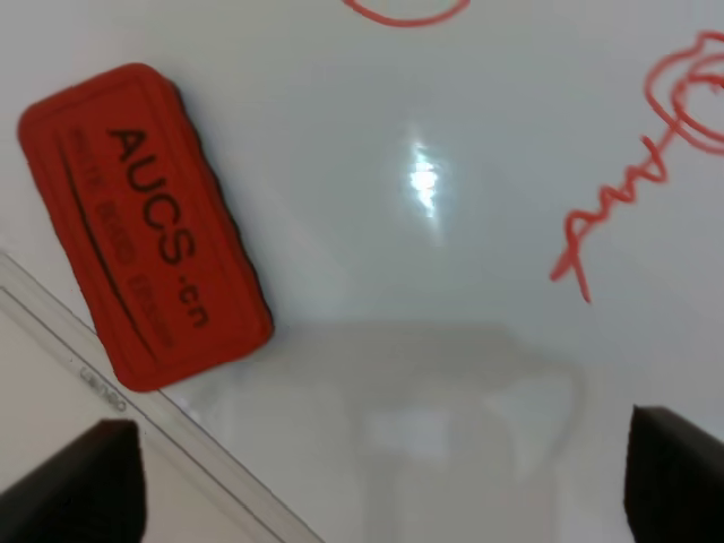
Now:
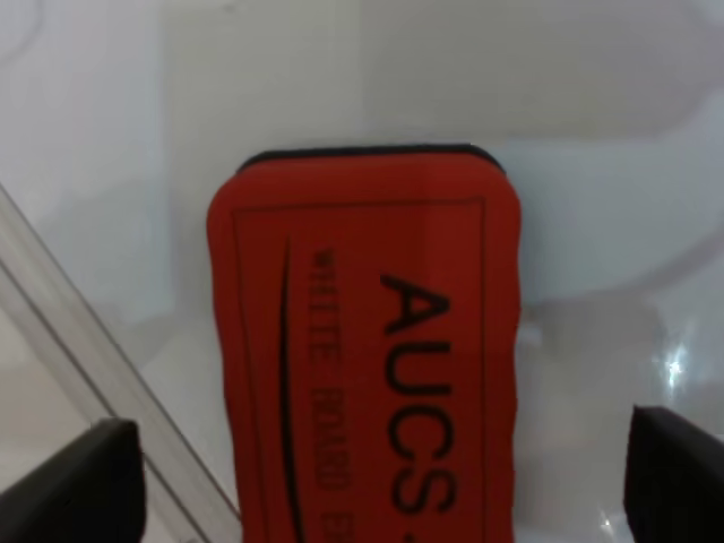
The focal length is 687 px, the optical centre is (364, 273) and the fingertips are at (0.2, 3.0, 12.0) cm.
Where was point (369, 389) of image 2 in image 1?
[124, 195]
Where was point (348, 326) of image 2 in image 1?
[101, 164]
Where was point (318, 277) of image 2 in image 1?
[76, 144]
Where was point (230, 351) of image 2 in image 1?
[47, 200]
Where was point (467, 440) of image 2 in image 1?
[187, 207]
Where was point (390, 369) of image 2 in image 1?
[131, 180]
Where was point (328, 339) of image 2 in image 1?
[94, 175]
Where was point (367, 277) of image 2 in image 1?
[100, 135]
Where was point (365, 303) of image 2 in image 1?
[103, 146]
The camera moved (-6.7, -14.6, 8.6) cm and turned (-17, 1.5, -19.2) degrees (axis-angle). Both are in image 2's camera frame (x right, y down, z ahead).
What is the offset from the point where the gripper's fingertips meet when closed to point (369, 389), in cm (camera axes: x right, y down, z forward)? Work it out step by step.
Match in image 1: (124, 195)
Lens distortion: small
With the camera's turn undone = (124, 195) rotated by (17, -1.5, 19.2) degrees = (158, -113)
Shift in y = -113 - 389 = -502 px
Pixels from centre = -113 - 273 = -386 px
Depth = (focal length · move down - pixels from centre · move ahead) / shift = (687 · (-14.6) - (-386) · 8.6) / (-502) = (-10030.2 - (-3319.6)) / (-502) = -6710.6 / (-502) = 13.4 cm
Right of the camera = (x - centre x) · depth / focal length = (369 - 364) · 13.4 / 687 = 0.1 cm
Down from the camera = (y - centre y) · depth / focal length = (389 - 273) · 13.4 / 687 = 2.3 cm
Offset = (right, down, depth) - fingertips = (0.1, 2.3, 13.4) - (0.2, 3.0, 12.0) = (-0.1, -0.7, 1.4) cm
Would the fingertips close on that exact spot? maybe
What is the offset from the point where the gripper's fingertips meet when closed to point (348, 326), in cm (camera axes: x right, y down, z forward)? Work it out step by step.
Match in image 1: (101, 164)
Lens distortion: small
With the camera's turn undone = (101, 164) rotated by (17, -1.5, 19.2) degrees = (142, -160)
Shift in y = -160 - 326 = -486 px
Pixels from centre = -160 - 273 = -433 px
Depth = (focal length · move down - pixels from centre · move ahead) / shift = (687 · (-14.6) - (-433) · 8.6) / (-486) = (-10030.2 - (-3723.8)) / (-486) = -6306.4 / (-486) = 13.0 cm
Right of the camera = (x - centre x) · depth / focal length = (348 - 364) · 13.0 / 687 = -0.3 cm
Down from the camera = (y - centre y) · depth / focal length = (326 - 273) · 13.0 / 687 = 1.0 cm
Offset = (right, down, depth) - fingertips = (-0.3, 1.0, 13.0) - (0.2, 3.0, 12.0) = (-0.5, -2.0, 1.0) cm
Would the fingertips close on that exact spot? no
